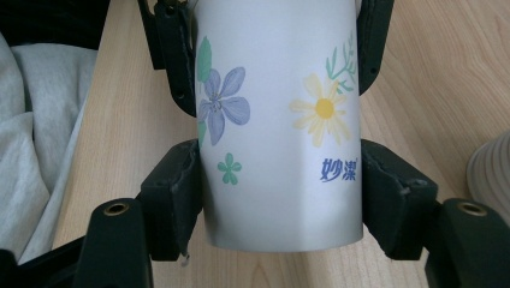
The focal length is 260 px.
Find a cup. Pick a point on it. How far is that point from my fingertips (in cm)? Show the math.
Where the fingertips would meet: pixel (274, 163), depth ≈ 11.2 cm
Cup: pixel (277, 89), depth ≈ 6.7 cm
Forward = object depth - fingertip depth = 6.7 - 11.2 = -4.5 cm
Right of the fingertips ≈ -0.3 cm
Down from the fingertips ≈ -2.2 cm
Straight-line distance = √(forward² + right² + down²) = √((-4.5)² + (-0.3)² + (-2.2)²) = 5.0 cm
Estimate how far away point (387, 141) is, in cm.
17.8
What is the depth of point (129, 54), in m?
0.23
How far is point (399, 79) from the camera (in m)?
0.20
